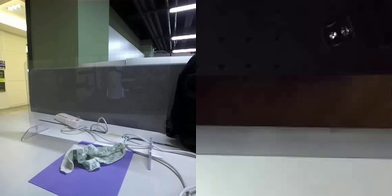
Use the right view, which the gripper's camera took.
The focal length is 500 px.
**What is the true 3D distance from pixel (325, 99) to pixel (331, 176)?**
68.0 cm.

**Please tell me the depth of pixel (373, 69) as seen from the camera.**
58.0 cm.

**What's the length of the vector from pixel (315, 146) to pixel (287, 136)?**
3.5 cm.

